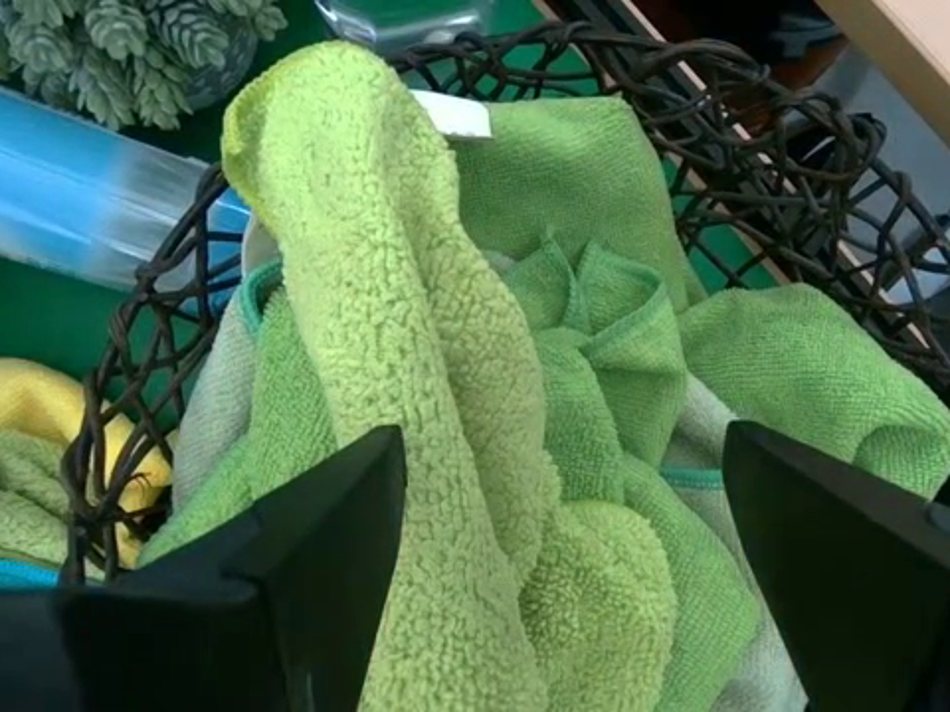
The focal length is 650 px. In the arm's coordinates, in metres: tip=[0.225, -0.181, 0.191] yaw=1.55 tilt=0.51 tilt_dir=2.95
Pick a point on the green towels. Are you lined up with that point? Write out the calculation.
Green towels: at (523, 398)
Spot straight below the gripper: (531, 460)
Gap right in the image ~ -0.002 m
Gap up in the image ~ 0.014 m
Image right, in the arm's axes = (cos(yaw), sin(yaw)) = (cos(1.55), sin(1.55)) = (0.021, 1.000)
Image up, in the arm's axes = (-sin(yaw), cos(yaw)) = (-1.000, 0.021)
Move = gap right * image right + gap up * image up = -0.002 * (0.021, 1.000) + 0.014 * (-1.000, 0.021) = (-0.014, -0.002) m
New position = tip + move = (0.225, -0.181) + (-0.014, -0.002) = (0.211, -0.183) m
Distance to move = sqrt((-0.014)**2 + (-0.002)**2) = 0.014 m
Lined up (within 0.02 m)? 0.014 < 0.02, so yes
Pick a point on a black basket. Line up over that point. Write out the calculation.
Black basket: at (800, 220)
Spot straight below the gripper: (531, 460)
Gap right in the image ~ 0.130 m
Gap up in the image ~ 0.099 m
Image right, in the arm's axes = (cos(yaw), sin(yaw)) = (cos(1.55), sin(1.55)) = (0.021, 1.000)
Image up, in the arm's axes = (-sin(yaw), cos(yaw)) = (-1.000, 0.021)
Move = gap right * image right + gap up * image up = 0.130 * (0.021, 1.000) + 0.099 * (-1.000, 0.021) = (-0.096, 0.132) m
New position = tip + move = (0.225, -0.181) + (-0.096, 0.132) = (0.129, -0.049) m
Distance to move = sqrt((-0.096)**2 + 0.132**2) = 0.163 m
Lined up to begin with (within 0.02 m)? 0.163 >= 0.02, so no
